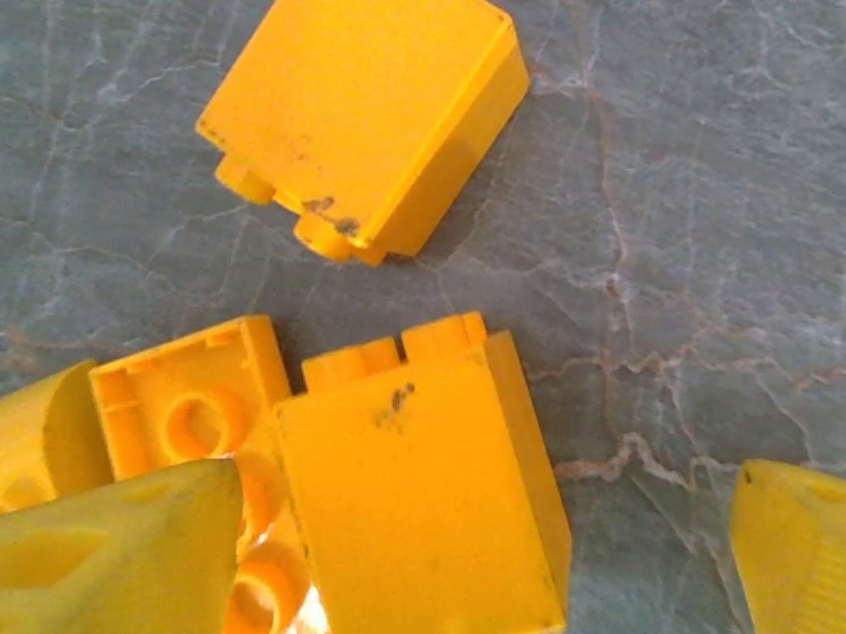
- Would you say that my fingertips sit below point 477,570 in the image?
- No.
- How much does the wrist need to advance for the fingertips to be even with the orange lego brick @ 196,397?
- 22 millimeters.
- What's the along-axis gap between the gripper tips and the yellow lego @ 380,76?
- 25 millimeters.
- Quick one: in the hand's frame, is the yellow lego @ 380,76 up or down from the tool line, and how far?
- Up: 53 millimeters.
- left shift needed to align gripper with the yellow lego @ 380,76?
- Yes.
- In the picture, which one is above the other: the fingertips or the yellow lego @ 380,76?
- The yellow lego @ 380,76.
